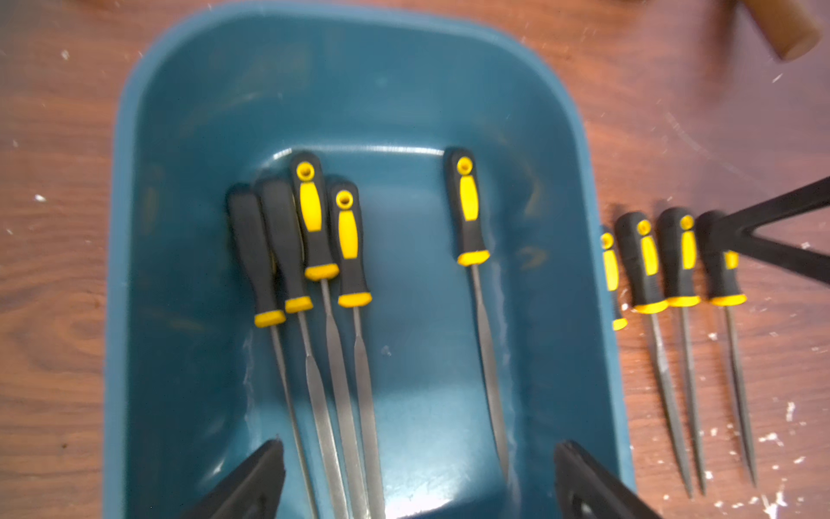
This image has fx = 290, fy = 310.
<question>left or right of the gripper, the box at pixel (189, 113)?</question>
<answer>Easy: left.</answer>
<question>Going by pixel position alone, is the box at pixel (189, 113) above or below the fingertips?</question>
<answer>In the camera image, the box at pixel (189, 113) is above the fingertips.</answer>
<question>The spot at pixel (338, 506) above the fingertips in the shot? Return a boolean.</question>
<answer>False.</answer>
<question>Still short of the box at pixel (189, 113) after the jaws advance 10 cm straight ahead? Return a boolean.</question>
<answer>false</answer>
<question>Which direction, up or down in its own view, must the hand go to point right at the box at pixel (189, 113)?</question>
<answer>Go up to aim at the box at pixel (189, 113).</answer>
